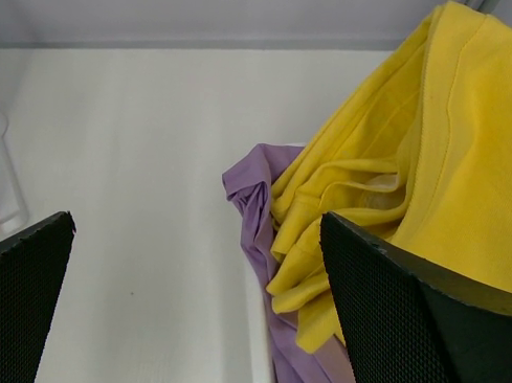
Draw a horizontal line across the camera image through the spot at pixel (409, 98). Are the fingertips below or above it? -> The fingertips appear below the spot at pixel (409, 98) in the camera image.
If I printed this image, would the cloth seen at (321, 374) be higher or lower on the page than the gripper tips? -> The cloth seen at (321, 374) is lower in the image.
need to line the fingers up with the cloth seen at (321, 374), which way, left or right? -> The lateral correction needed for the cloth seen at (321, 374) is to the right.
